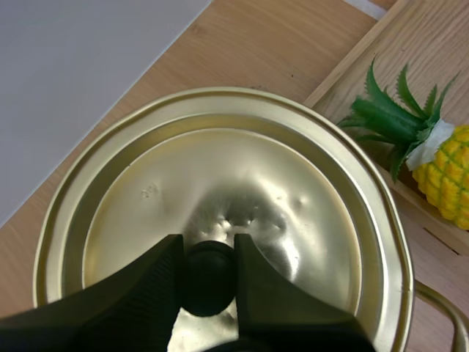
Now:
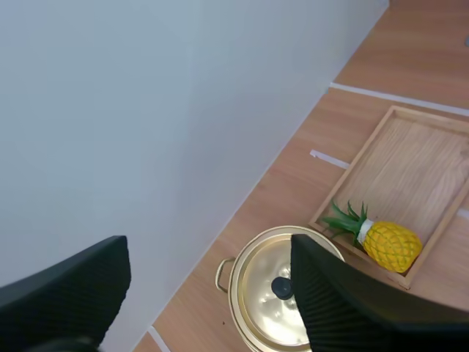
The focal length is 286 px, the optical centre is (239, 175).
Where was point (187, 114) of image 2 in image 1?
out of view
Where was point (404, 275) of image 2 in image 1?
out of view
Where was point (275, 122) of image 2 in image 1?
out of view
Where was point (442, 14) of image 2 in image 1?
out of view
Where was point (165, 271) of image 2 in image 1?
out of view
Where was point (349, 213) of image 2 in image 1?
[403, 101]
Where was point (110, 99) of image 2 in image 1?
out of view
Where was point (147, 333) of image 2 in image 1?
out of view
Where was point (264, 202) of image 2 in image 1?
[205, 63]
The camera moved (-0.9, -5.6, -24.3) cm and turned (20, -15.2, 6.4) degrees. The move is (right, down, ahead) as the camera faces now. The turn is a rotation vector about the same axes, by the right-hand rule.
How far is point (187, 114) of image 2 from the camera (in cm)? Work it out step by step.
In image 1: out of view, so can't triangulate
Depth by eye ~ 38.9 cm
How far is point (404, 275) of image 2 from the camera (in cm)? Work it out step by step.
In image 1: out of view, so can't triangulate
Depth by eye ~ 36.1 cm
